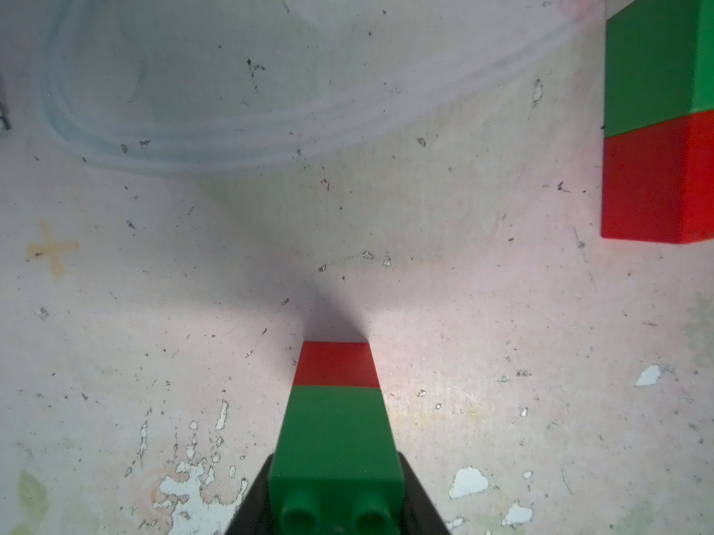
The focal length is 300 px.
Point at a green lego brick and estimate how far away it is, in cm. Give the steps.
Pixel: (337, 476)
Opposite edges: (273, 460), (399, 460)
Size in pixels = 399 - 273 = 126 px
Actual size ~ 3.0 cm
Distance = focal length * actual size / size in pixels = 300 * 3.0 / 126 = 7.1 cm
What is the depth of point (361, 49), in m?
0.11
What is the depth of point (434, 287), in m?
0.14
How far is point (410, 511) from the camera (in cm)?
6.9
